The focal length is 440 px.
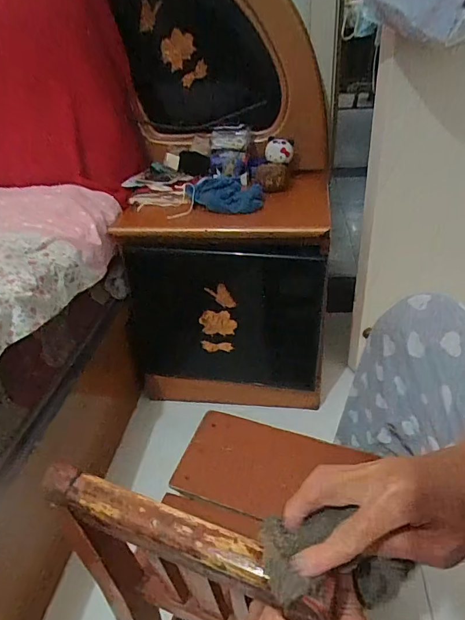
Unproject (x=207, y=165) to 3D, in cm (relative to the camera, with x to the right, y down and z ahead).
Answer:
(-5.7, -33.5, 103.4)

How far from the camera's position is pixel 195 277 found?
2.945ft

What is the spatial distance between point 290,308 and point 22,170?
651 mm

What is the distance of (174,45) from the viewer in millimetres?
936

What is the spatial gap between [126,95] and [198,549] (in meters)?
0.94

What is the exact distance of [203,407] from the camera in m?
1.09

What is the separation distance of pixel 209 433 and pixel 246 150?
648 mm

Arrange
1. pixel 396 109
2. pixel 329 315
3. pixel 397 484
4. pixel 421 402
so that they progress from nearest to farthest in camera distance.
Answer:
pixel 397 484, pixel 421 402, pixel 396 109, pixel 329 315

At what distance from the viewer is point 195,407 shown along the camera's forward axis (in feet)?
3.61

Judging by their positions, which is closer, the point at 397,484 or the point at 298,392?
the point at 397,484

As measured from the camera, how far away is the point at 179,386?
41.83 inches

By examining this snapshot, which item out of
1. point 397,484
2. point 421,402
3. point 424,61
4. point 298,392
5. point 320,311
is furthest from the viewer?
point 298,392

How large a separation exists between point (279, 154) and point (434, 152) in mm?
327

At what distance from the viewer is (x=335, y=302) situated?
1.43m

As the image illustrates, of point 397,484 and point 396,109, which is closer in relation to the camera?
point 397,484

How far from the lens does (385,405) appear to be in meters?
0.57

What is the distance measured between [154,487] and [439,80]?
1.08 meters

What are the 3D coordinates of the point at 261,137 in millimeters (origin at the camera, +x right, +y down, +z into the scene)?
(67, -393, 1018)

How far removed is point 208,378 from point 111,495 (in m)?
0.72

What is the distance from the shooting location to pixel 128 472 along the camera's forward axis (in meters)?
1.11

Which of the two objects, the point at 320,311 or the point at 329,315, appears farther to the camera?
the point at 329,315

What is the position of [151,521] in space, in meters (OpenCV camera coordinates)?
(-0.057, 0.148, 0.301)

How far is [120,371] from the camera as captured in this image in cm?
104.3
